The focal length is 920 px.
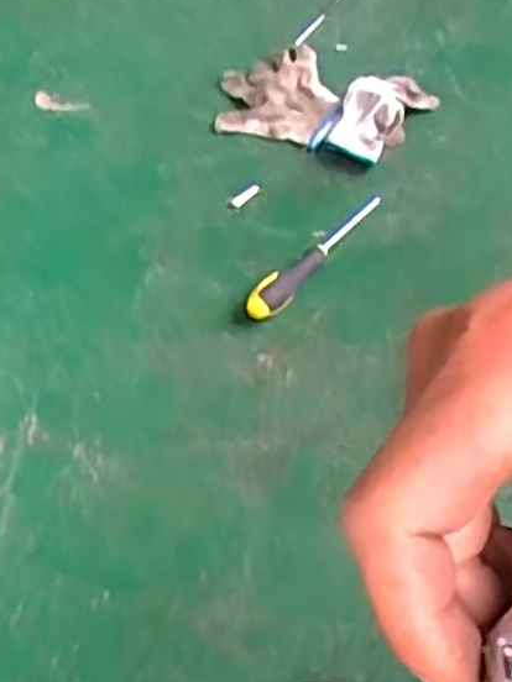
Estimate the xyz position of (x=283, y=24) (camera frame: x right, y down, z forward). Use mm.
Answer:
(36, -402, 1183)

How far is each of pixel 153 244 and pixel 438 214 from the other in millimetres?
304

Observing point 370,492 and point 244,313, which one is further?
point 244,313

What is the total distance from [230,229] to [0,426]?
1.041ft

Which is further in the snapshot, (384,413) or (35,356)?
(35,356)

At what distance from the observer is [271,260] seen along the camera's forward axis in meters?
0.98

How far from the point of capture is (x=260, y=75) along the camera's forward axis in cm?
110.0

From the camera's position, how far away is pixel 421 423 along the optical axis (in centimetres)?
18.3

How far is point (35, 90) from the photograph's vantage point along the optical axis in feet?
3.78

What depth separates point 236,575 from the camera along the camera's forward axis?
0.78 metres

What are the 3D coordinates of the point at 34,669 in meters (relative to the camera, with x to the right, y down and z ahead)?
(-0.182, 0.269, 0.747)

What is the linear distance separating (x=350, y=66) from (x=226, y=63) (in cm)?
16.9

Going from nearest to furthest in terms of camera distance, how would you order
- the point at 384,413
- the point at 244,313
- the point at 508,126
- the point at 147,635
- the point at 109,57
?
1. the point at 147,635
2. the point at 384,413
3. the point at 244,313
4. the point at 508,126
5. the point at 109,57

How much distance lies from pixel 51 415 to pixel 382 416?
0.32 metres

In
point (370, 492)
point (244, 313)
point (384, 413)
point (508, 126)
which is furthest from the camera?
point (508, 126)

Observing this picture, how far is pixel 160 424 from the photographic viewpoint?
0.88 m

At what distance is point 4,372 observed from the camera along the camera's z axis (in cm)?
93.0

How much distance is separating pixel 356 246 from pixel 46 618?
1.573 feet

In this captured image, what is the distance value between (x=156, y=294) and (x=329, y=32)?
429 millimetres

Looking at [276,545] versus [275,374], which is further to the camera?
[275,374]

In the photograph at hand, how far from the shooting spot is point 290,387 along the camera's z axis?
2.849ft

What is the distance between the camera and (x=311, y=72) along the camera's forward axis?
1.09 m

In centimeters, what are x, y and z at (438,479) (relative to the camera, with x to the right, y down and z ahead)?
(3.5, 2.7, 17.6)
